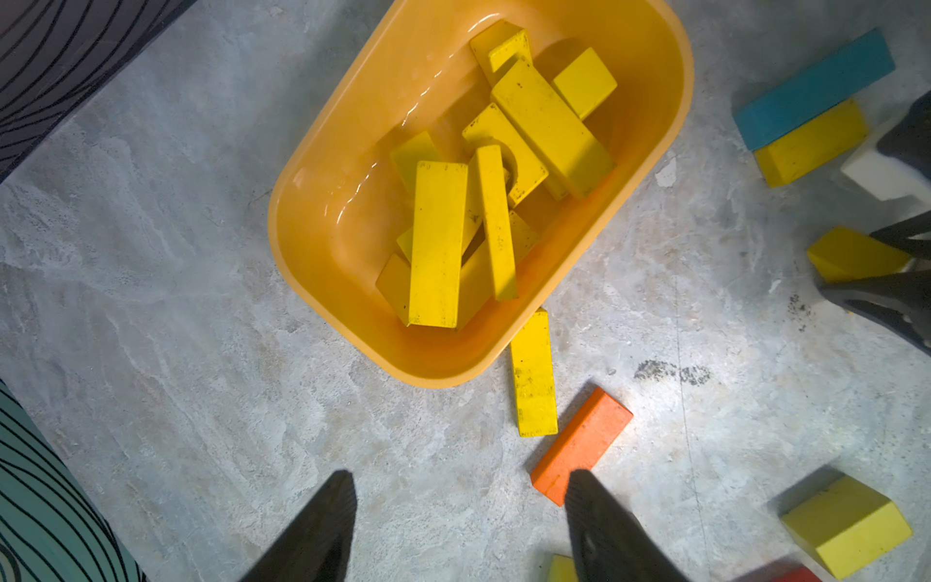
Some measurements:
(1) Would it be a mistake to describe the blue block at x=774, y=107 as being to the left of the orange bar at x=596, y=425 in this photo?
Solution: Yes
(2) If a robot sorting these two by position mixed up its rule and ordered them right-to-left instead of left-to-right, which comes first, the short yellow brick at x=531, y=356 or the blue block at x=774, y=107?
Solution: The blue block
